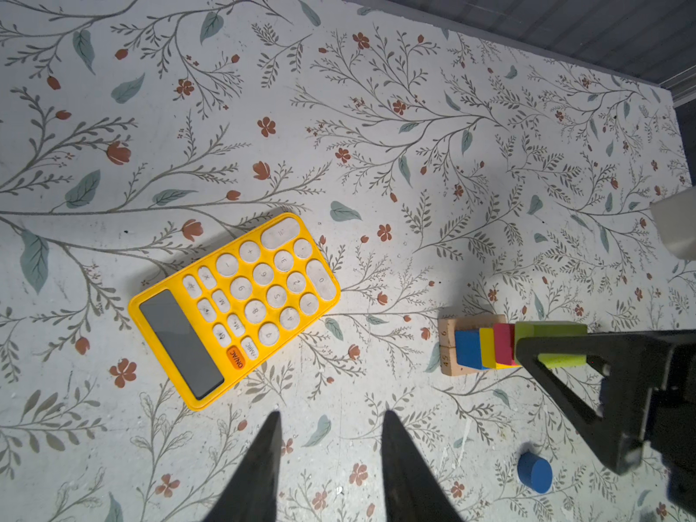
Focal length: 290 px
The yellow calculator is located 15 cm from the end effector's fingertips.
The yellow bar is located 20 cm from the end effector's fingertips.
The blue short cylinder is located 32 cm from the end effector's fingertips.
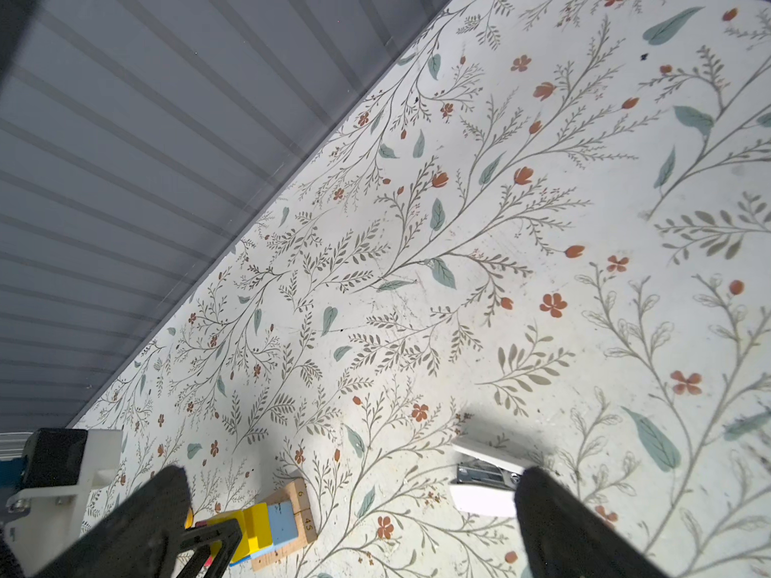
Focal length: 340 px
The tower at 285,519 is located 25 cm from the end effector's fingertips.
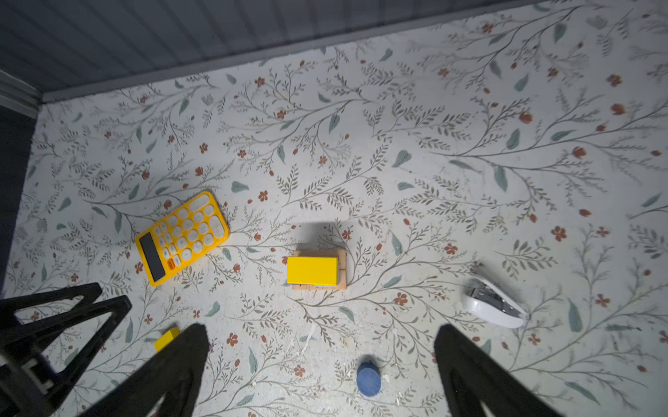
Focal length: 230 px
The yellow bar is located 18 cm from the end effector's fingertips.
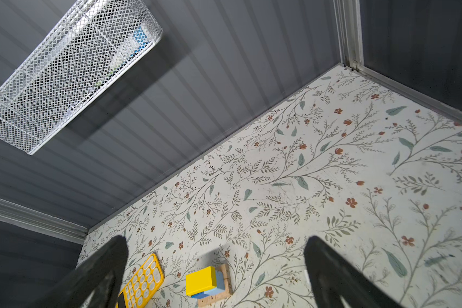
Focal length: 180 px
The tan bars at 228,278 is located 34 cm from the end effector's fingertips.
